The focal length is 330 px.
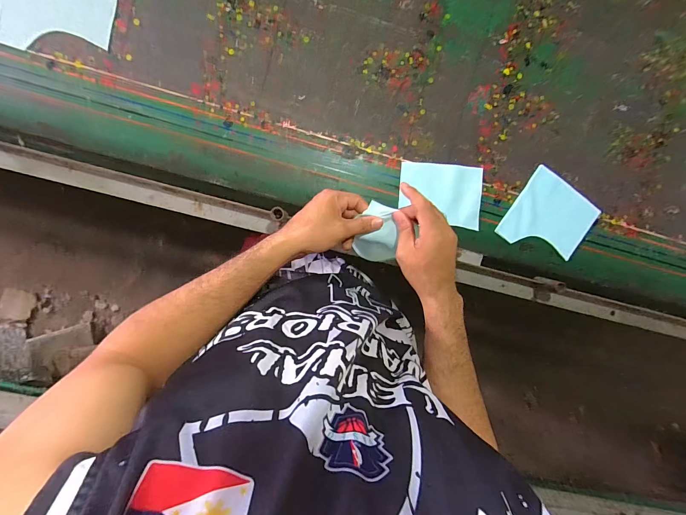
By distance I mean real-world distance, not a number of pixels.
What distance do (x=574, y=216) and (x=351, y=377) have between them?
56.1 centimetres

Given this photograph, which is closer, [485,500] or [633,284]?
[485,500]

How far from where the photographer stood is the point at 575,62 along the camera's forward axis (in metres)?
0.60

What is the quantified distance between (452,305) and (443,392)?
116 millimetres

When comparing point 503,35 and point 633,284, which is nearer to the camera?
point 503,35

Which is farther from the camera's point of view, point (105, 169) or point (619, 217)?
point (619, 217)

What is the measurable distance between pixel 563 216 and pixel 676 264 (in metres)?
0.38

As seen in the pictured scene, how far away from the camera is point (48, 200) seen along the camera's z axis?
1.27m

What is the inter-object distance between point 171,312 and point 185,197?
0.26 m

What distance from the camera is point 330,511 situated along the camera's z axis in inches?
7.24

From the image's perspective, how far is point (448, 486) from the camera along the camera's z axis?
0.23 meters

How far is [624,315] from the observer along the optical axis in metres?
0.75

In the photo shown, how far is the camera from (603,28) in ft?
1.96

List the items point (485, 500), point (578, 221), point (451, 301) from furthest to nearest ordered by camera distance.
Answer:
point (578, 221) > point (451, 301) > point (485, 500)

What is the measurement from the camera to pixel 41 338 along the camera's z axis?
4.391ft

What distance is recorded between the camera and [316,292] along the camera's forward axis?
42.1 centimetres

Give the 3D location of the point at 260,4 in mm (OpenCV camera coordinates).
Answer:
(-138, -423, 543)

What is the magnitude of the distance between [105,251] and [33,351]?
50.2 centimetres

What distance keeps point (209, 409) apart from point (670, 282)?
3.367ft

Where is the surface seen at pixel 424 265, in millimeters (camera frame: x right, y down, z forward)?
(105, 11, 420)

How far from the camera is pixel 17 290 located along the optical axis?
4.267ft

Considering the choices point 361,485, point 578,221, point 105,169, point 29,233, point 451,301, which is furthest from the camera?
point 29,233

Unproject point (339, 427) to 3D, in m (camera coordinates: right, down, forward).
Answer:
(-0.002, 0.127, 0.243)
